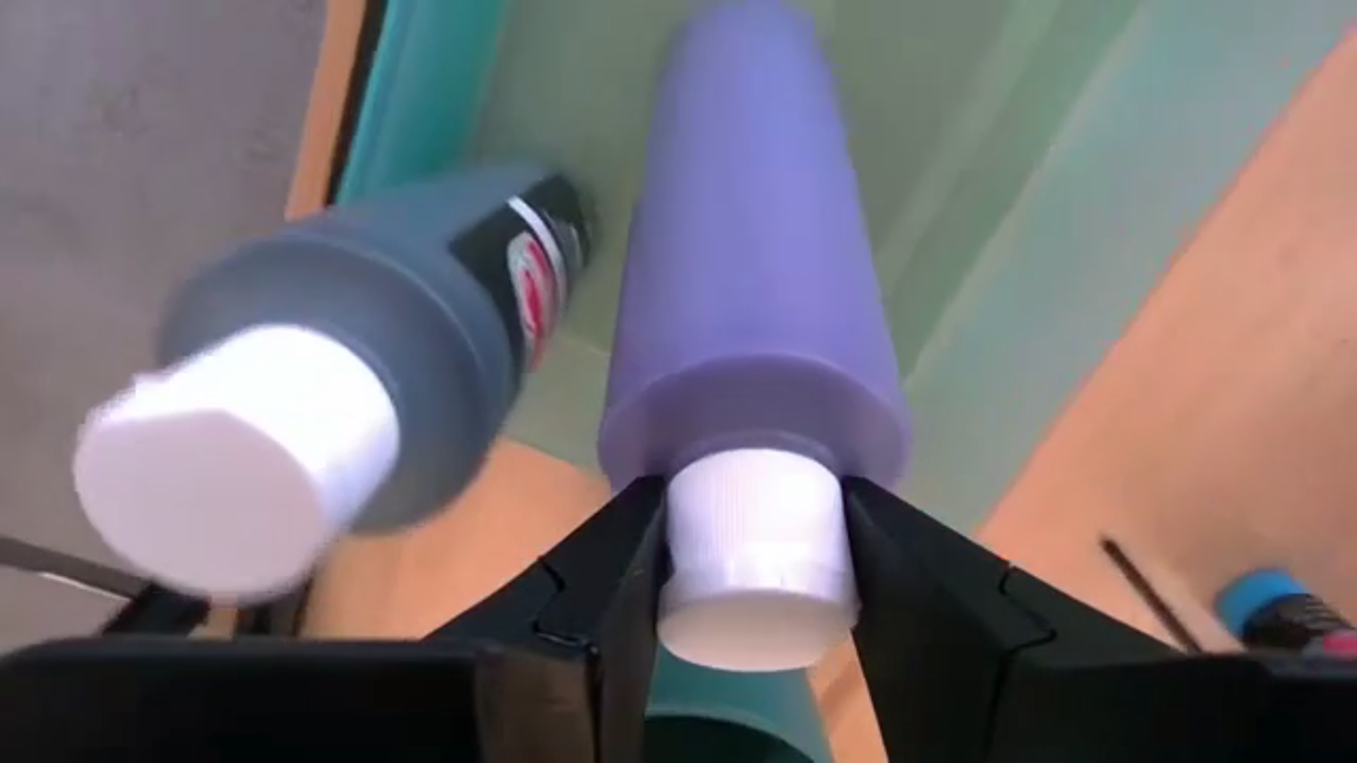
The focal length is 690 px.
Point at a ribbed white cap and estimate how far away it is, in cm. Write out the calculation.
Location: (238, 454)
Endpoints: (175, 367), (315, 562)
Span in pixels = √((315 − 175)² + (562 − 367)²) = 240 px
Physical span ≈ 2.7 cm
Distance from the camera = focal length × physical span / span in pixels = 690 × 2.7 / 240 = 7.8 cm
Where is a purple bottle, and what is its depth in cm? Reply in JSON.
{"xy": [755, 401], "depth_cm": 9.8}
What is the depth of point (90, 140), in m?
0.989
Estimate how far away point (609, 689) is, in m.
0.067
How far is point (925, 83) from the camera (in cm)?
20.4
